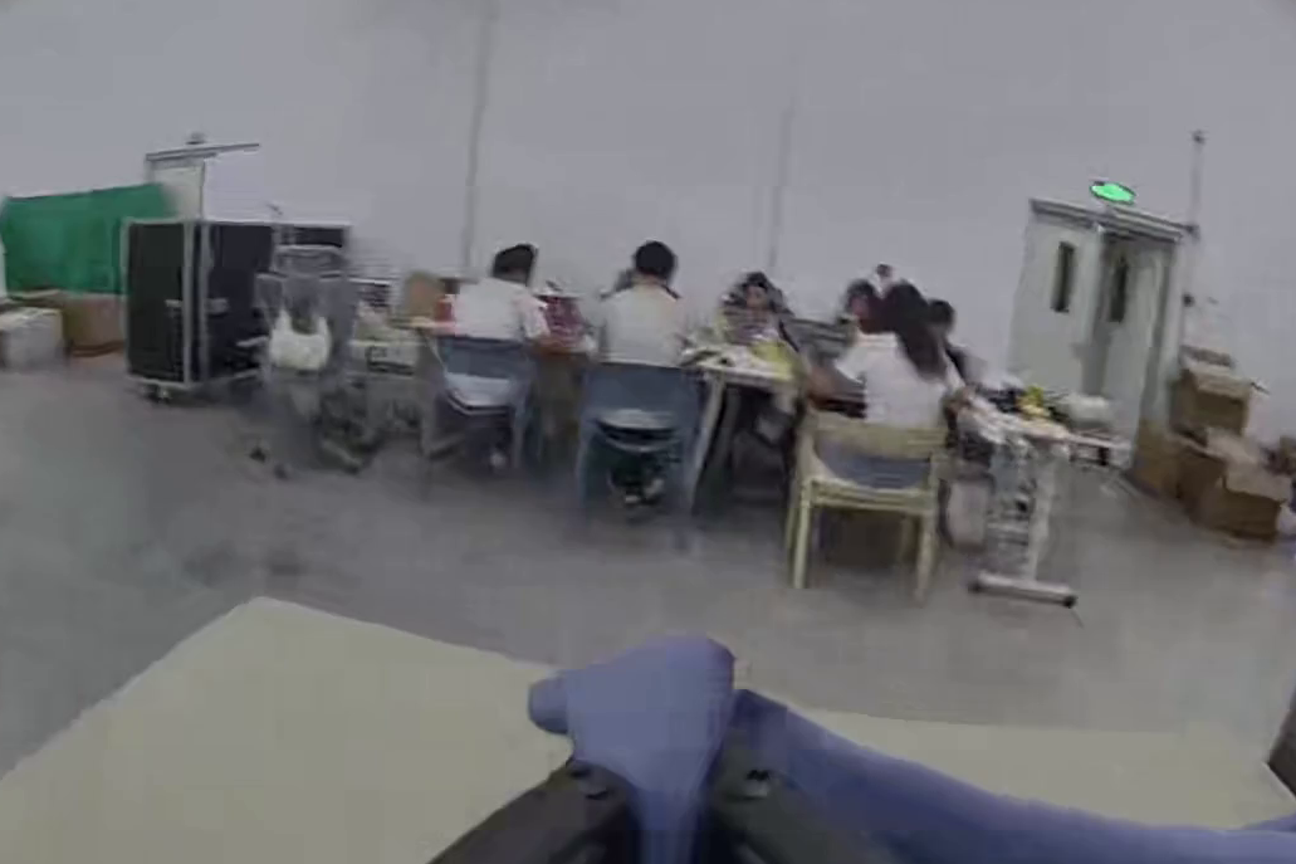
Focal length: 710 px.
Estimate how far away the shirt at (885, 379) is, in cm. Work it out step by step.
True span ~ 44.2 cm
Opposite edges: (838, 360), (942, 404)
Span in pixels = sqrt((942 - 838)**2 + (404 - 360)**2) = 113 px
Depth = focal length * true span / span in pixels = 710 * 44.2 / 113 = 277.7 cm
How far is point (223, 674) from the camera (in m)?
0.987
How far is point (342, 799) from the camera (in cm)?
79.1
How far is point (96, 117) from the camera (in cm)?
603.0
